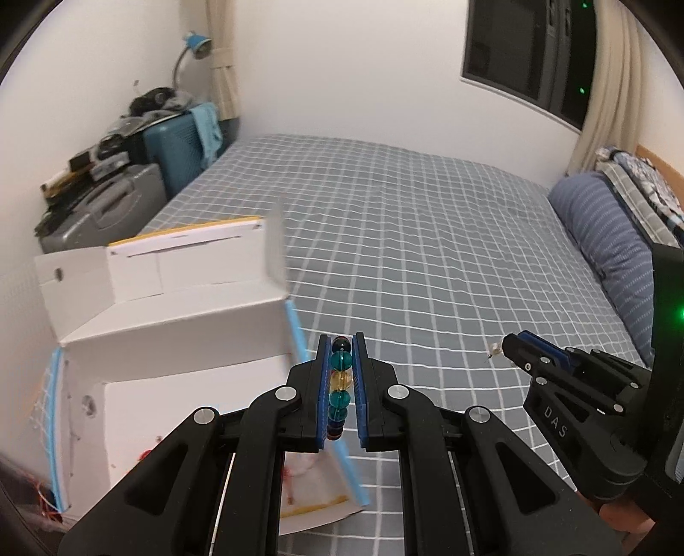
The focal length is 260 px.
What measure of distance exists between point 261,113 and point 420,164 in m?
0.736

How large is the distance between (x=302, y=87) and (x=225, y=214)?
2.262 ft

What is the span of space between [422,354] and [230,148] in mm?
1068

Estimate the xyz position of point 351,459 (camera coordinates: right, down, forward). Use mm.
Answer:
(14, 215, 262)

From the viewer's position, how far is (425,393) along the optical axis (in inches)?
13.01

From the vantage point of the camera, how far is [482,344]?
0.398m

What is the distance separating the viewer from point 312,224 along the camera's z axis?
635mm

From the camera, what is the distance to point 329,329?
0.404 meters

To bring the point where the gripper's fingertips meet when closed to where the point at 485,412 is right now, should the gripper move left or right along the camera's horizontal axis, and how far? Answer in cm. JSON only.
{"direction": "right", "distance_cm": 4.2}

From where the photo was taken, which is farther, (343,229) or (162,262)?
(343,229)

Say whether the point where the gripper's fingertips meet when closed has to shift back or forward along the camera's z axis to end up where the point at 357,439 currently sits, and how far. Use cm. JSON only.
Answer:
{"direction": "forward", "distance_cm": 15.1}

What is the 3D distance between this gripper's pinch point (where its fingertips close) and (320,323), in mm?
282

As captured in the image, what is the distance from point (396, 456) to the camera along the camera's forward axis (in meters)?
0.266

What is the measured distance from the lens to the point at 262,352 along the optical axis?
1.109 ft

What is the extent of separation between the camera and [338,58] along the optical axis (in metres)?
0.782

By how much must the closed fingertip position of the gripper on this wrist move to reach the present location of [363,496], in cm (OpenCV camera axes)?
(1.8, 13.2, 2.1)

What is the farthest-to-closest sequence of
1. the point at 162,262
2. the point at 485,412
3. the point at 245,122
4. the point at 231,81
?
1. the point at 245,122
2. the point at 231,81
3. the point at 162,262
4. the point at 485,412

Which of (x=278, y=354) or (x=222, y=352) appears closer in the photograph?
(x=222, y=352)

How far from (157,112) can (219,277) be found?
754mm

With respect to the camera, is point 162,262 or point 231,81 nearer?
point 162,262

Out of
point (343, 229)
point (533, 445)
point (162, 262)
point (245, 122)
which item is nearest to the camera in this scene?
point (533, 445)

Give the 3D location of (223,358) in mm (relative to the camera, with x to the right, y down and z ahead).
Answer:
(-157, 105, 319)

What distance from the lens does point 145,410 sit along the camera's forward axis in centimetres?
25.9

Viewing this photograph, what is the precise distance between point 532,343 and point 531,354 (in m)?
0.012

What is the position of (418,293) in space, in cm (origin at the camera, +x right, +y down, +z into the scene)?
(14.9, 2.4, 48.3)

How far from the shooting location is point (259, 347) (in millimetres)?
329

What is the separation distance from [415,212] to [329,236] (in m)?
0.292
